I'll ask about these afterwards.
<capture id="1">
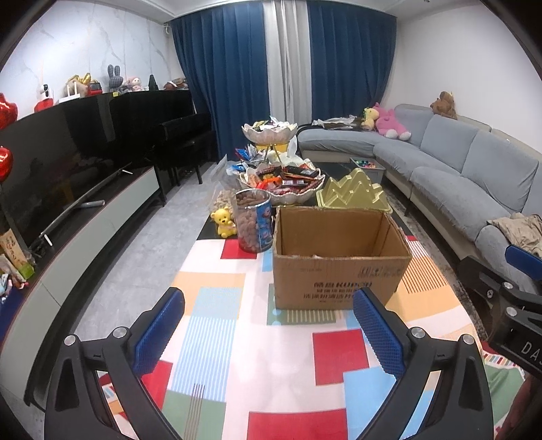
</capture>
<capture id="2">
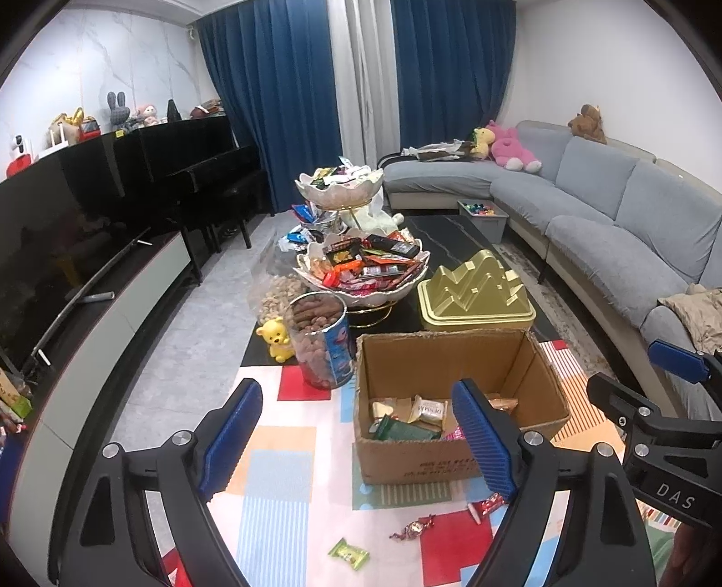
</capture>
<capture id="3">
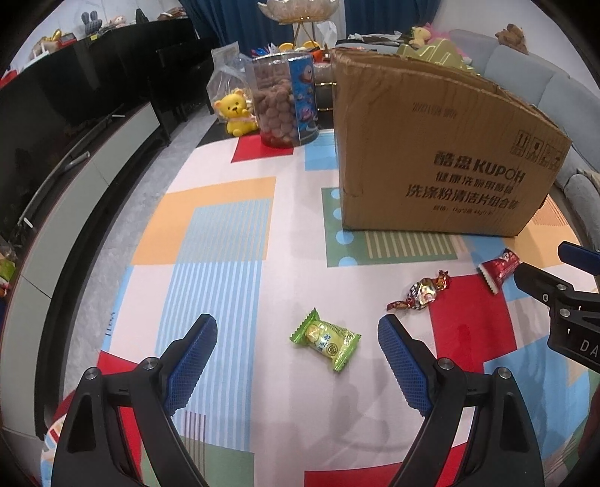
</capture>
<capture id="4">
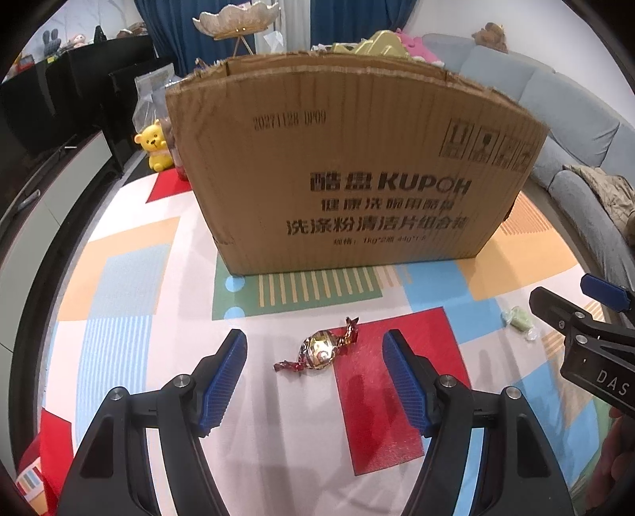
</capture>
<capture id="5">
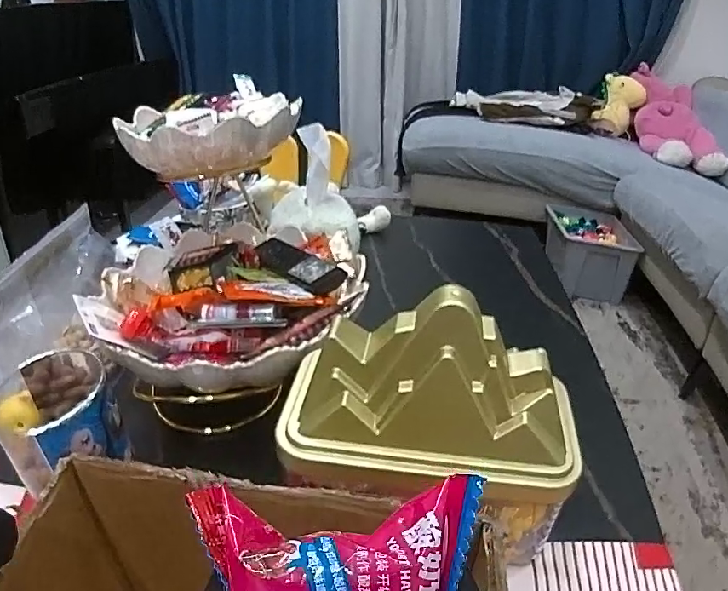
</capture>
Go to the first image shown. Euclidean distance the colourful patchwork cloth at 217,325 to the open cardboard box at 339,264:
10 in
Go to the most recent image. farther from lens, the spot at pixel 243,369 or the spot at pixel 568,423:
the spot at pixel 243,369
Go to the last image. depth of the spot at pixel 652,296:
65 in
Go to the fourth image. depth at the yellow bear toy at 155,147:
12 in
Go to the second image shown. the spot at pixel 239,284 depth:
62 in
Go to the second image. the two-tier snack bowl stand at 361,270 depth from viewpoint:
21 in
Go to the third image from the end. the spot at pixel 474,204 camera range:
6 in
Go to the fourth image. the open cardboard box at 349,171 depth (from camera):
5 in
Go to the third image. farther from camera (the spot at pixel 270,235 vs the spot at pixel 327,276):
the spot at pixel 270,235
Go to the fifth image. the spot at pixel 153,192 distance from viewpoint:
88 in
